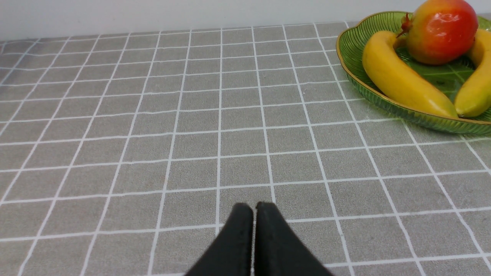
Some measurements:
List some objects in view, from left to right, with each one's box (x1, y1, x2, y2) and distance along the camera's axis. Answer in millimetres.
green bowl: [336, 11, 491, 135], 429 mm
yellow banana: [362, 31, 458, 118], 385 mm
red mango: [398, 0, 478, 65], 413 mm

